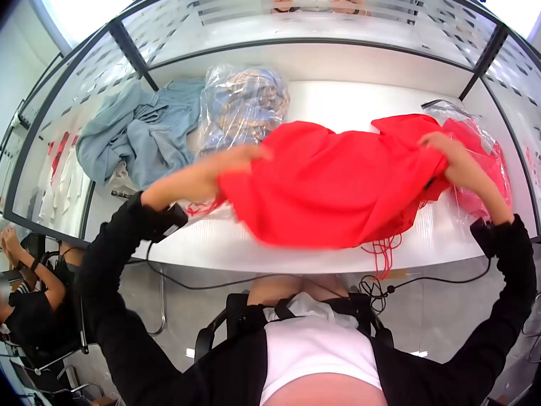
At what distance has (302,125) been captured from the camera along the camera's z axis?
0.44 m

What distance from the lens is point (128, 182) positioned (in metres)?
0.43

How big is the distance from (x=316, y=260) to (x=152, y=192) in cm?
30.6

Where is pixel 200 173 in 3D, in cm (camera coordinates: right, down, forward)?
(-8.8, -3.6, 26.2)

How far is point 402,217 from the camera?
1.183 feet

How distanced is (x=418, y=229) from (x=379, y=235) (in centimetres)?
11.4

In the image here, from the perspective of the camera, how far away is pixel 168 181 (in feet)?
0.86

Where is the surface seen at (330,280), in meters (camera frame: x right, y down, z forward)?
(0.166, 0.220, 0.579)

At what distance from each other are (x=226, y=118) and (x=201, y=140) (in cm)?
7.3

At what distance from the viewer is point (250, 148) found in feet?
0.95

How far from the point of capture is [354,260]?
0.40 metres

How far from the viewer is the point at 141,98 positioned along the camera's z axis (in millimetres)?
438

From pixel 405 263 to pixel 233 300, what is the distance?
0.51 m

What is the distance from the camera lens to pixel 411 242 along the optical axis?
0.39 m

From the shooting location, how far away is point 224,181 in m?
0.26

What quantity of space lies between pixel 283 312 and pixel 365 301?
29.0 cm

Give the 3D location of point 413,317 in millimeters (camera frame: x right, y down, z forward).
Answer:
(775, 651, 900)
